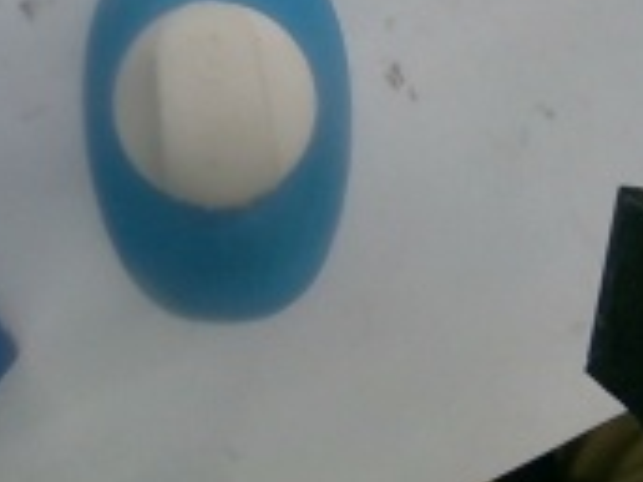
What distance separates pixel <506, 69> from the camera? Use millimeters. 324 mm
How far would I have to move to get from pixel <379, 446> to pixel <91, 450> in a straight line? Use millimeters. 118 mm
Give me the direct distance from pixel <196, 128> to pixel <155, 170>. Use millimeters. 11 mm
which one closer to camera, pixel <379, 446> or pixel <50, 28>? pixel <50, 28>
If you measured straight from pixel <364, 439> to pixel <506, 69> with a ruler, what would you get? Use millimeters. 158 mm
Which of pixel <155, 170> and pixel <364, 439> is at the greater distance from the camera? pixel <364, 439>
